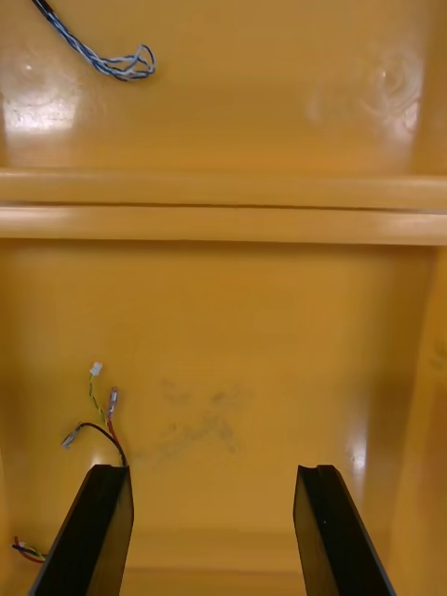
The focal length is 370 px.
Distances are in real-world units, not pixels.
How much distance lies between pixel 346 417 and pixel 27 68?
30.2 centimetres

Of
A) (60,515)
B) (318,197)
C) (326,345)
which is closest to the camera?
(318,197)

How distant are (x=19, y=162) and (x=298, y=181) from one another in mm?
170

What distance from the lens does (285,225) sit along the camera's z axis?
0.550 feet

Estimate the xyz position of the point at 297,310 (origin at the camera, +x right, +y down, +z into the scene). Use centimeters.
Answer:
(5.4, 0.8, 24.3)

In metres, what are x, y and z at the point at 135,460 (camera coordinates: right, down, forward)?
(-0.059, 0.120, 0.271)

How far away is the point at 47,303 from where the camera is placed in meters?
0.242

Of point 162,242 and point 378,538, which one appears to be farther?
point 378,538

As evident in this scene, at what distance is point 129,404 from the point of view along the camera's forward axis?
26.0cm

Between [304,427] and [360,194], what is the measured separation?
173 mm

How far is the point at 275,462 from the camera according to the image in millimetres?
271

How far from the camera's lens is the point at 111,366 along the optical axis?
0.829 ft

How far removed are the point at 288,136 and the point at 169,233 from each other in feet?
0.343

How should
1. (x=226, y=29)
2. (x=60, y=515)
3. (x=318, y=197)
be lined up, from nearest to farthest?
(x=318, y=197) < (x=226, y=29) < (x=60, y=515)

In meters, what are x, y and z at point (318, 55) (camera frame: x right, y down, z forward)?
(0.058, -0.138, 0.207)

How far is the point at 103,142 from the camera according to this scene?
21.9cm

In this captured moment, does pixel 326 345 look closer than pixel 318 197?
No

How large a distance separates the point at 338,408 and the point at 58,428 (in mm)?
202

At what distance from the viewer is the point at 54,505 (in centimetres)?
28.1

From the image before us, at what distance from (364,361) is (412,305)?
49mm

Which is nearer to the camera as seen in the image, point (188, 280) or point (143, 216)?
point (143, 216)

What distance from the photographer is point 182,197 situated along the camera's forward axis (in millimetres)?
165

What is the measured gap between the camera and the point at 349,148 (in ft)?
0.720
